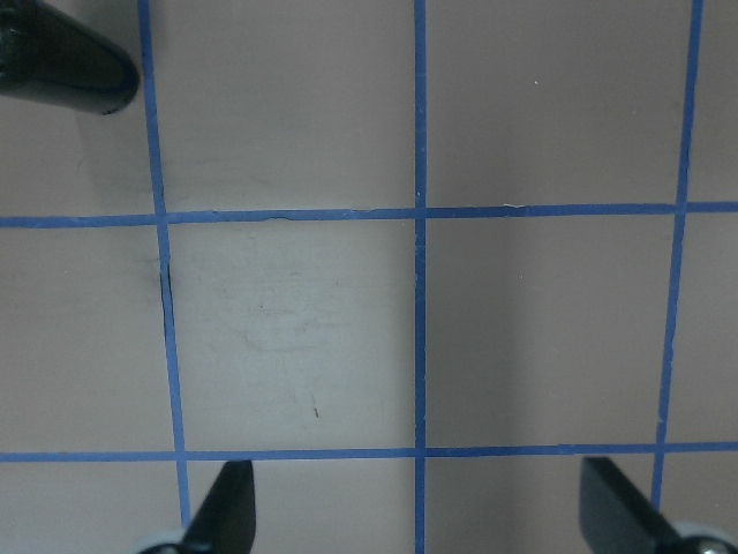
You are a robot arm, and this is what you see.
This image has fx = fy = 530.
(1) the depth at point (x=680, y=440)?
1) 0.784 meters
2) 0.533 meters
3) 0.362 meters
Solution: 2)
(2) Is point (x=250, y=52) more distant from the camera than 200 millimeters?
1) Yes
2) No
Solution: 1)
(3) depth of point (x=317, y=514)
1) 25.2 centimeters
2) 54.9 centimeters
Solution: 2)
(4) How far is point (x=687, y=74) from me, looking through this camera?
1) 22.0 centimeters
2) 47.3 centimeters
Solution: 2)
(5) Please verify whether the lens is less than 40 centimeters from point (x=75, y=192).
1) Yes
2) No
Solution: 2)
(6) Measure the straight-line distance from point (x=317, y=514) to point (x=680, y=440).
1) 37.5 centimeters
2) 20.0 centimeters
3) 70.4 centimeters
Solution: 1)
